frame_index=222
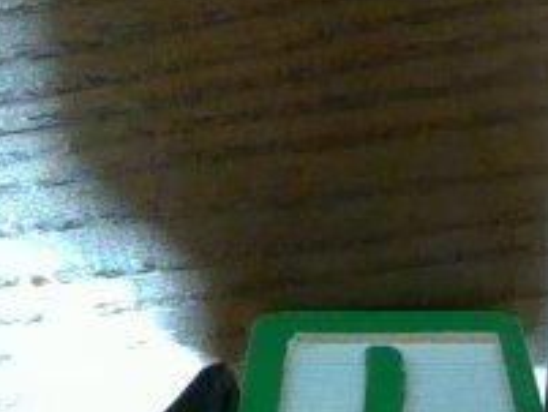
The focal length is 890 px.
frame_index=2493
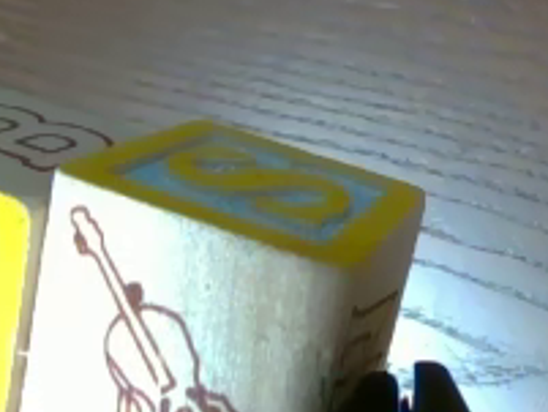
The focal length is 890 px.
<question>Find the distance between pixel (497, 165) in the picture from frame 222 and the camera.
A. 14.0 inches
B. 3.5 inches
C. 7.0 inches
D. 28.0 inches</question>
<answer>B</answer>
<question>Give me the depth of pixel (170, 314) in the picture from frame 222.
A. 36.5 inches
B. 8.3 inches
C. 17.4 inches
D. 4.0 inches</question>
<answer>D</answer>
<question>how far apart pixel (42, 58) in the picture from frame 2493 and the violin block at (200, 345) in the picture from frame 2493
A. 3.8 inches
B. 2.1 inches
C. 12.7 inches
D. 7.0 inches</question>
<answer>D</answer>
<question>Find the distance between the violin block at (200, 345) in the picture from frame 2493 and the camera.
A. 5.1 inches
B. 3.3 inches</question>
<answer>B</answer>
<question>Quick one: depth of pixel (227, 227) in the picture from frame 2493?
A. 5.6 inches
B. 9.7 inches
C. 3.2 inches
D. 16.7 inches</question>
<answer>C</answer>
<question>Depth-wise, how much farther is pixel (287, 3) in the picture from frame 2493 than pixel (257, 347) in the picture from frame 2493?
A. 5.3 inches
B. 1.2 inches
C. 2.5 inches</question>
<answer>A</answer>
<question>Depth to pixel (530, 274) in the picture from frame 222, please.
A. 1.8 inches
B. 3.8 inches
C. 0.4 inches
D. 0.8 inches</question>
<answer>B</answer>
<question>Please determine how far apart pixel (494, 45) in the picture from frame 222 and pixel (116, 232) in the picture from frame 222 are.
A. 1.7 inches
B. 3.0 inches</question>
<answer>A</answer>
